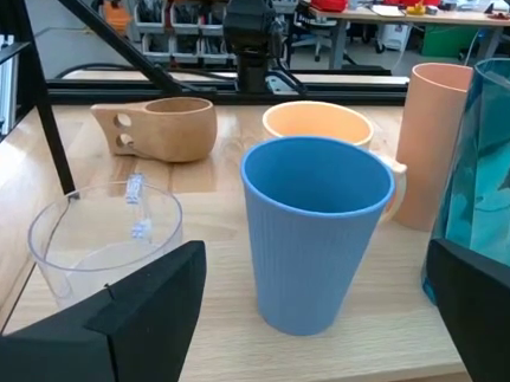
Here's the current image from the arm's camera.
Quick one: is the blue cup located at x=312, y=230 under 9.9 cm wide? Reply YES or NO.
YES.

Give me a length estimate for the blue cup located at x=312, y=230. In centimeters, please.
Roughly 11.7 cm.

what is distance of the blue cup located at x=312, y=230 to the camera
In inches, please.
Roughly 7.0 in.

